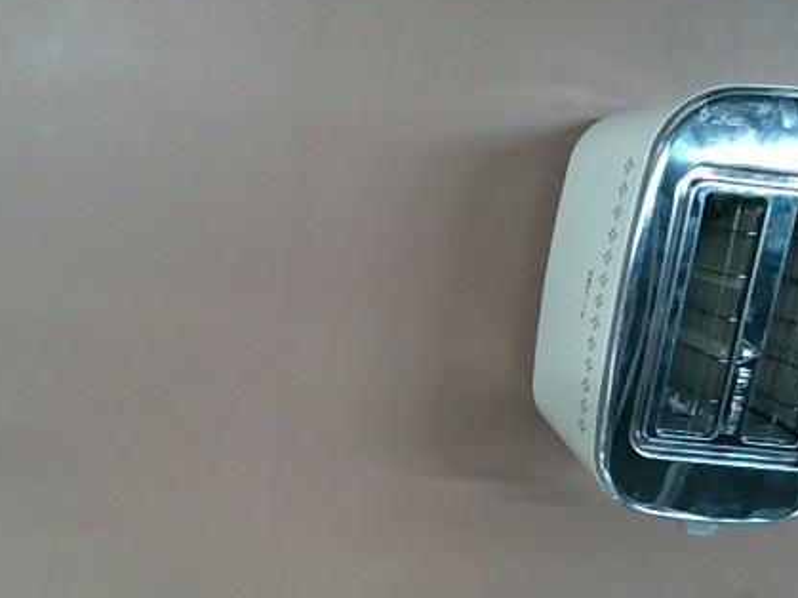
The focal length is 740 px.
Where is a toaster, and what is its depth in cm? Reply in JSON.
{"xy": [736, 218], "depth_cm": 42.6}
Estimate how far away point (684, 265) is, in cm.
40.3
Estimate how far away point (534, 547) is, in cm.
64.1
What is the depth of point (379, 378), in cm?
60.1
